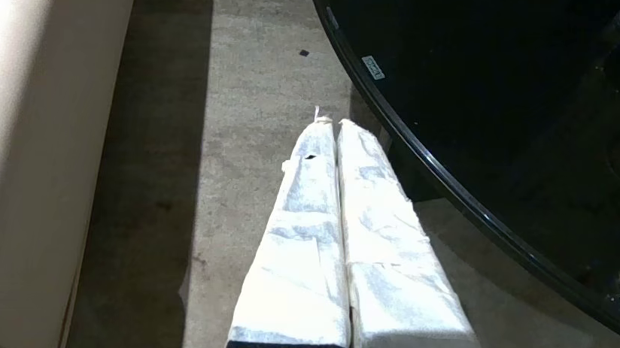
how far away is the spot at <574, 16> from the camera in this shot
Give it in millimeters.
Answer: 491
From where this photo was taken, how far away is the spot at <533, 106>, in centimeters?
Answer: 41.9
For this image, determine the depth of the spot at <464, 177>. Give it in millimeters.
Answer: 368
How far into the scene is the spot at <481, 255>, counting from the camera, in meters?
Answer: 0.824
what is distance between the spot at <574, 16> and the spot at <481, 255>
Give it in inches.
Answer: 17.5
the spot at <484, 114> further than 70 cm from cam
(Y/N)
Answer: N.
